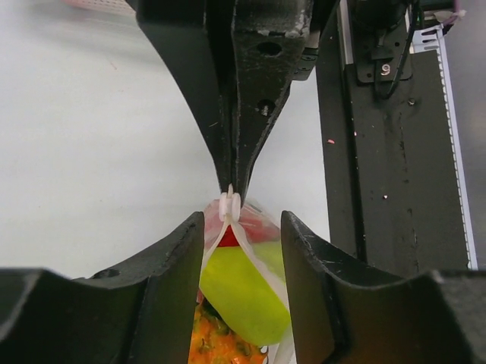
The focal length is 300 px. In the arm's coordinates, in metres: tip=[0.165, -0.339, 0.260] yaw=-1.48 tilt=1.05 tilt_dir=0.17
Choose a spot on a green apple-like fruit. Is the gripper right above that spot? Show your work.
Green apple-like fruit: pixel (231, 283)
Going straight down, the gripper lands at: (256, 223)
Gap right in the image ≈ -0.018 m
Gap up in the image ≈ -0.043 m
Image right, in the arm's axes = (cos(yaw), sin(yaw)) = (cos(-1.48), sin(-1.48)) = (0.091, -0.996)
Image up, in the arm's axes = (-sin(yaw), cos(yaw)) = (0.996, 0.091)
Move = gap right * image right + gap up * image up = -0.018 * (0.091, -0.996) + (-0.043) * (0.996, 0.091) = (-0.044, 0.014) m
New position = tip + move = (0.165, -0.339) + (-0.044, 0.014) = (0.121, -0.325) m
Length of the move = sqrt((-0.044)^2 + 0.014^2) = 0.046 m
Lined up (within 0.02 m)? 0.046 >= 0.02, so no
